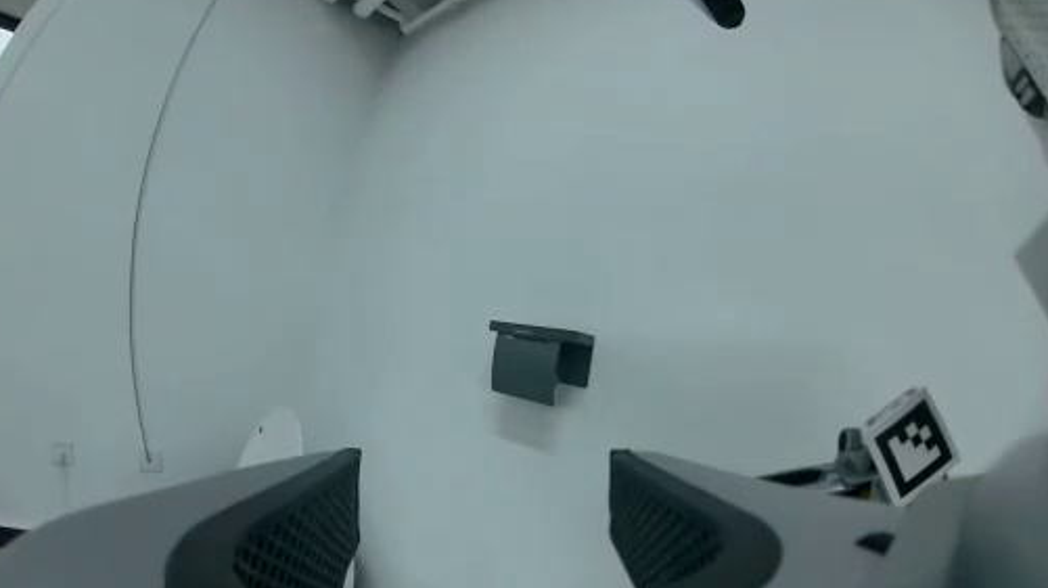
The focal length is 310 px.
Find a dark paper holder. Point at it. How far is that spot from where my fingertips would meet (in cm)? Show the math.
Where the fingertips would meet: pixel (511, 448), depth ≈ 11.0 cm
Dark paper holder: pixel (532, 358), depth ≈ 53.4 cm
Ahead = object depth - fingertip depth = 53.4 - 11.0 = 42.4 cm
Right of the fingertips ≈ 6.6 cm
Down from the fingertips ≈ 4.1 cm
Distance = √(ahead² + right² + down²) = √(42.4² + 6.6² + 4.1²) = 43.1 cm
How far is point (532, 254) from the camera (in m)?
0.698
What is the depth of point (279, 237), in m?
1.116
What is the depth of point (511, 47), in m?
0.911
